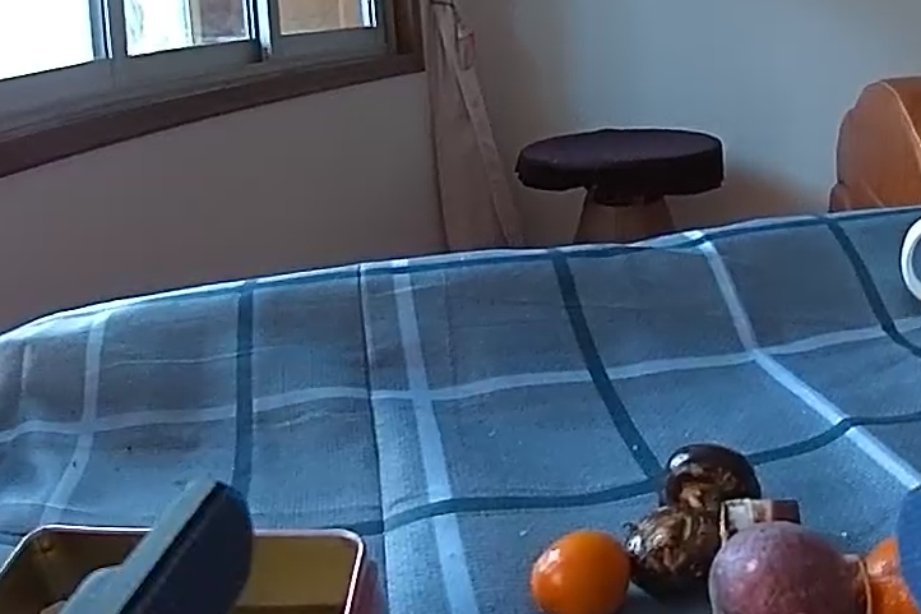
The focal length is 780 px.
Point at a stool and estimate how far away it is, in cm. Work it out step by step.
Location: (625, 175)
Edge pixels: (524, 185), (720, 185)
Size in the image = 720 - 524 = 196 px
Actual size ~ 55.1 cm
Depth = focal length * actual size / size in the image = 780 * 55.1 / 196 = 219.3 cm
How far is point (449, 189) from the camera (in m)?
2.546
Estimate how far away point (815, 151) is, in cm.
246.8
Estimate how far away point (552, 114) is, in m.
2.665
